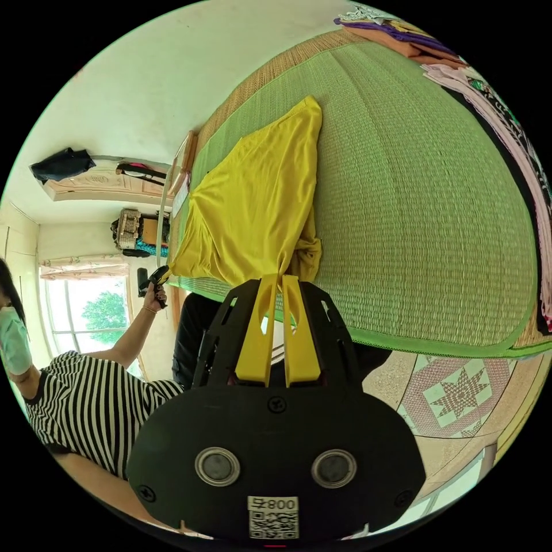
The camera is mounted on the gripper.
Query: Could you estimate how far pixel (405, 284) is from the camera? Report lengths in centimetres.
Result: Close to 20.6 centimetres.
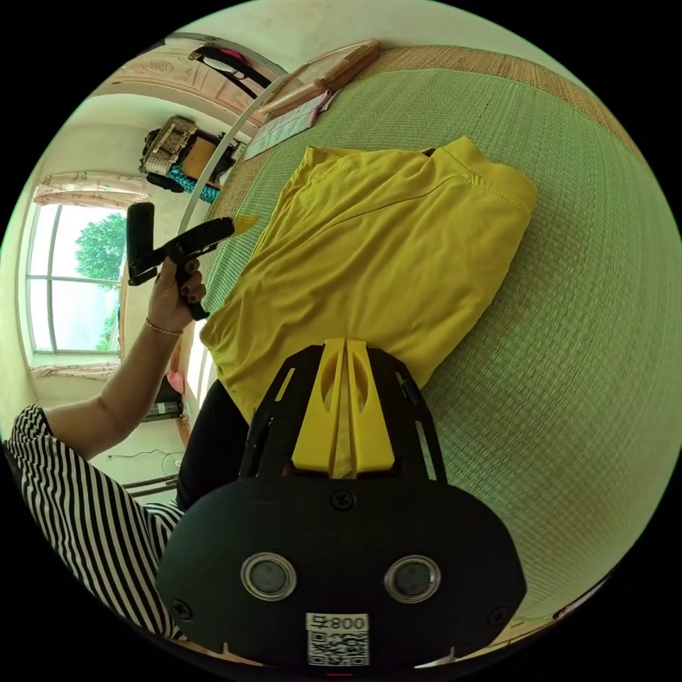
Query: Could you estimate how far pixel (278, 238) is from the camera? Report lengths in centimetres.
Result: Close to 32.7 centimetres.
